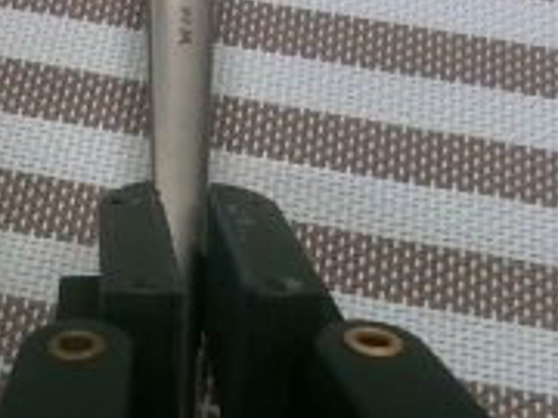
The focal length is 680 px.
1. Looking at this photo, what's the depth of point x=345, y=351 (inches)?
Roughly 2.7 in.
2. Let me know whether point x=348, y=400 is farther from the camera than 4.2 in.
No.
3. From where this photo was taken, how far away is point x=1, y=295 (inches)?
Maybe 4.2 in.
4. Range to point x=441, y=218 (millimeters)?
Roughly 130 mm from the viewpoint.
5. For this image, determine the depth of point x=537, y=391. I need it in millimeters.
That's 122 mm.
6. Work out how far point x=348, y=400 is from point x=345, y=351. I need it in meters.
About 0.007 m apart.
